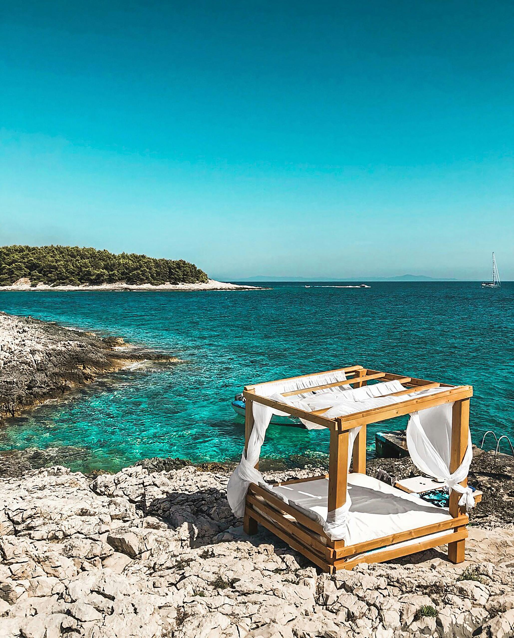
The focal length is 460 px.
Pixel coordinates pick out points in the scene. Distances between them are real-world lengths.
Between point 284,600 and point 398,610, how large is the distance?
4.72 feet

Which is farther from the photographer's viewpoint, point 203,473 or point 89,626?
point 203,473

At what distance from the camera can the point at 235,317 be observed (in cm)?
6241

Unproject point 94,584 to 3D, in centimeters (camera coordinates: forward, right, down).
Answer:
(619, -217, 356)

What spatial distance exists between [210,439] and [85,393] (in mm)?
8391

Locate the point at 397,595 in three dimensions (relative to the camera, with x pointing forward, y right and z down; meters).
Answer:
(6.12, 1.86, 3.66)

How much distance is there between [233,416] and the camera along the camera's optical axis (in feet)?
61.3

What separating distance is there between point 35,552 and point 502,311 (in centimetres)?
8360

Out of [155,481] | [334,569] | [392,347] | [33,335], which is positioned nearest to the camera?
[334,569]

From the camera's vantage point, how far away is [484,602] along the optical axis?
598 cm

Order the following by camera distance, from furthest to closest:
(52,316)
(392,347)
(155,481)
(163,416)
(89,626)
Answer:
1. (52,316)
2. (392,347)
3. (163,416)
4. (155,481)
5. (89,626)

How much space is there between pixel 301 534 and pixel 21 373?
1799 cm

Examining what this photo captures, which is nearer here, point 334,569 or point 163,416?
point 334,569

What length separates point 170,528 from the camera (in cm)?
830

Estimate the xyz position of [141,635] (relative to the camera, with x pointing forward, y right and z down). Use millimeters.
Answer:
(5383, -1349, 3694)

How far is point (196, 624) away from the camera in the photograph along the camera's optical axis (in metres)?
5.57

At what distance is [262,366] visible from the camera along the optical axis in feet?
94.5

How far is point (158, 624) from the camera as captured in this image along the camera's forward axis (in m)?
5.56

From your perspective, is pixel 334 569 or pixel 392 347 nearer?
pixel 334 569

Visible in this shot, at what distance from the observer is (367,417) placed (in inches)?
261

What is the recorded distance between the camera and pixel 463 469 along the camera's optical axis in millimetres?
7398

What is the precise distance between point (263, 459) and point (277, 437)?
2070mm

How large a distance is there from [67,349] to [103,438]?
12.2 metres
